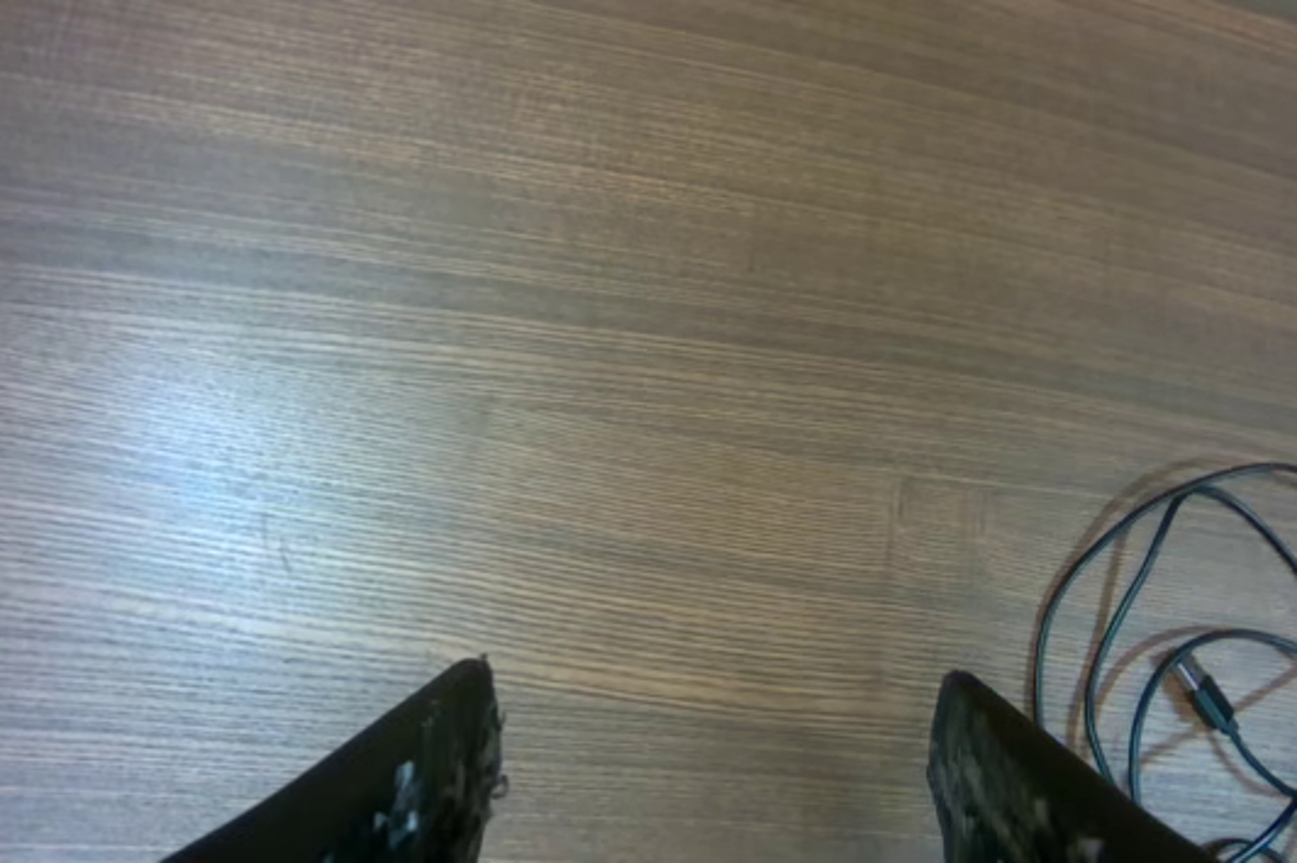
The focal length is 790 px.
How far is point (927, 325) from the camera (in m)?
0.34
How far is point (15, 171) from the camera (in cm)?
28.2
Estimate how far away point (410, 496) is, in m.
0.28
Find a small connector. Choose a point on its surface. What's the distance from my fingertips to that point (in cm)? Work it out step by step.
Where the fingertips would meet: pixel (717, 705), depth ≈ 9.5 cm
Small connector: pixel (1203, 693), depth ≈ 32.4 cm
Ahead = object depth - fingertip depth = 32.4 - 9.5 = 22.9 cm
Right of the fingertips ≈ 19.9 cm
Down from the fingertips ≈ 7.7 cm
Straight-line distance = √(ahead² + right² + down²) = √(22.9² + 19.9² + 7.7²) = 31.3 cm
